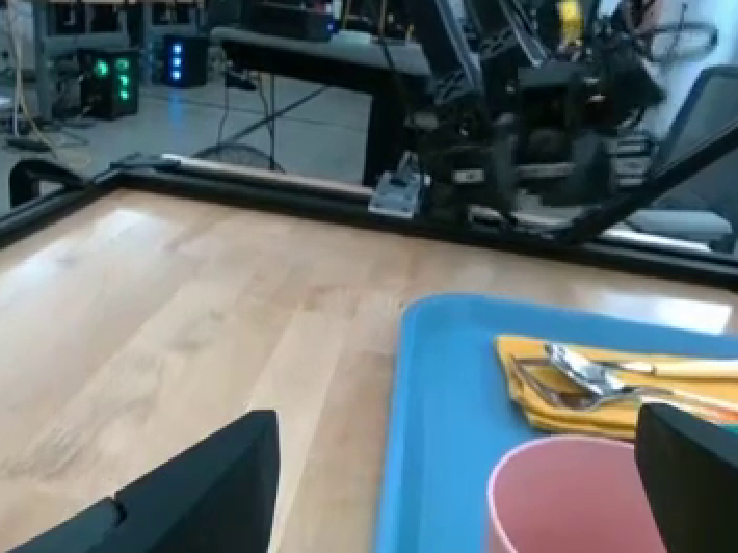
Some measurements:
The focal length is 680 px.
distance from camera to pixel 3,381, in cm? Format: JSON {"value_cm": 39.5}
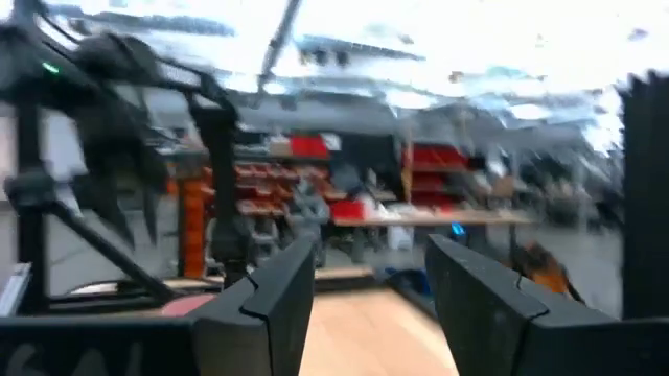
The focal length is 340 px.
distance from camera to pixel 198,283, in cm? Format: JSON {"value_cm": 76.1}
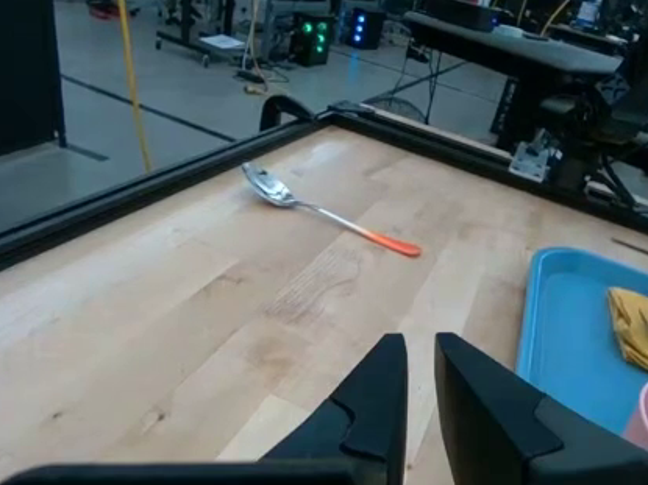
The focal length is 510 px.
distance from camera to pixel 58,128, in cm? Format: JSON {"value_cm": 247.9}
